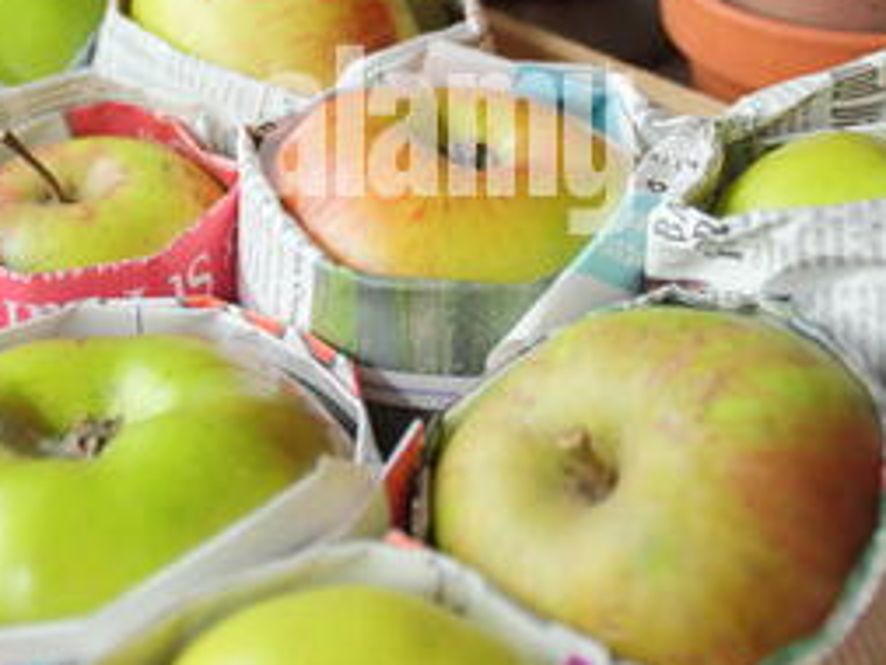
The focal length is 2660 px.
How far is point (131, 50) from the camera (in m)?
0.651
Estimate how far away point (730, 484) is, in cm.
47.7
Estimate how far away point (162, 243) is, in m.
0.587
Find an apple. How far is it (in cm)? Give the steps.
Pixel: (667, 484)
Edge pixels: (435, 474), (877, 495)
Size in the image = √((877 − 435)² + (495 − 474)²) = 442 px
Actual size ≈ 8.0 cm
Depth = focal length × actual size ÷ size in the image = 2660 × 8.0 ÷ 442 = 48.1 cm
